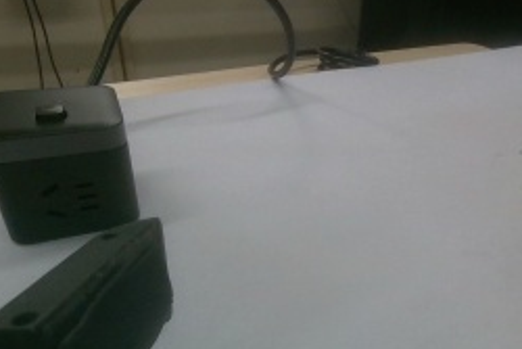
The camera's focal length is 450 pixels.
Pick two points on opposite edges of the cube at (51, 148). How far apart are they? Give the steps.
Actual span ≈ 7.9 cm
Edge pixels: (39, 87), (69, 235)
Span in pixels = √((69 − 39)² + (235 − 87)²) = 151 px
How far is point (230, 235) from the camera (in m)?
0.241
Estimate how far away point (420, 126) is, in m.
0.382
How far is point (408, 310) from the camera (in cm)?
20.6
